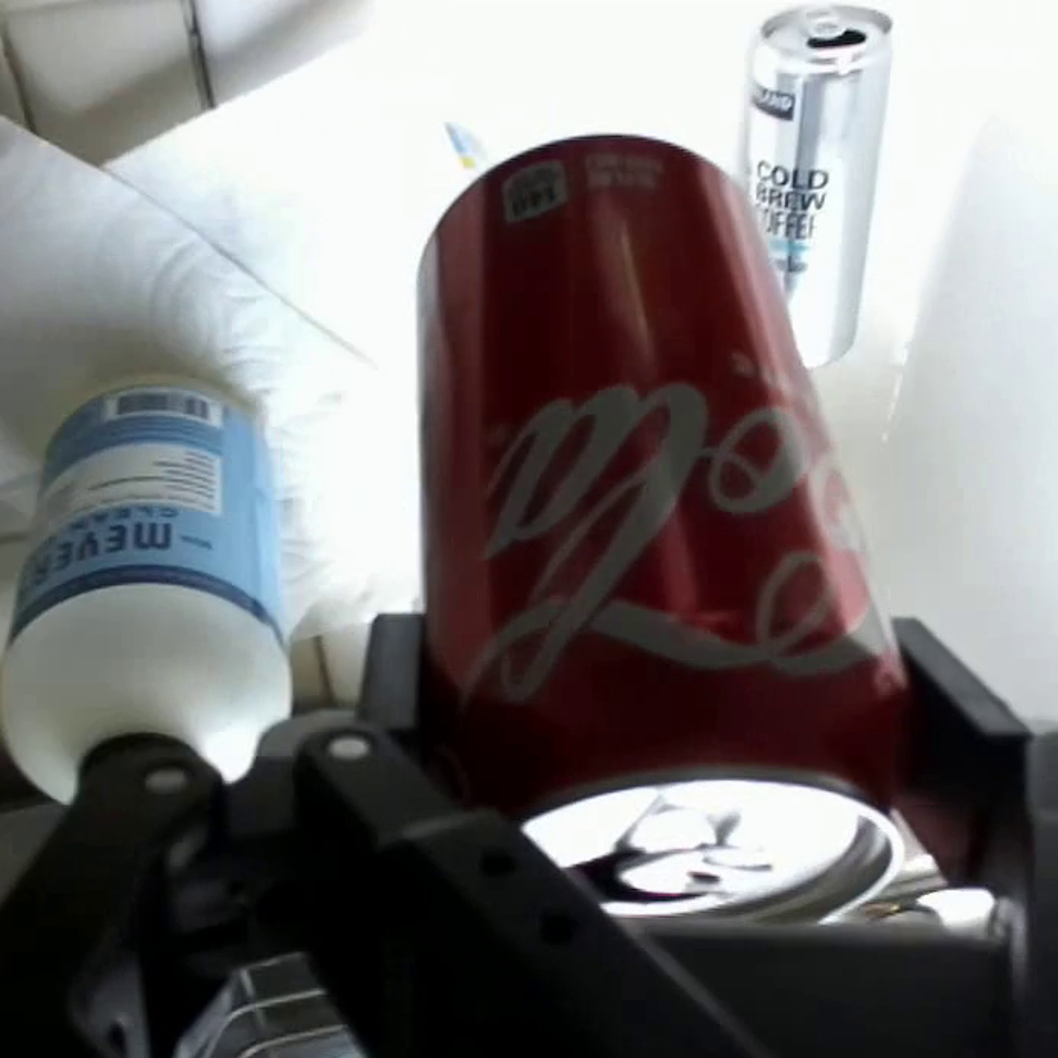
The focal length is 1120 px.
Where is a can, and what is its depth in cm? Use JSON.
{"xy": [666, 680], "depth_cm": 12.6}
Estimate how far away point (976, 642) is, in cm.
60.4
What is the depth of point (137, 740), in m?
0.243
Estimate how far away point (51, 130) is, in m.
0.284
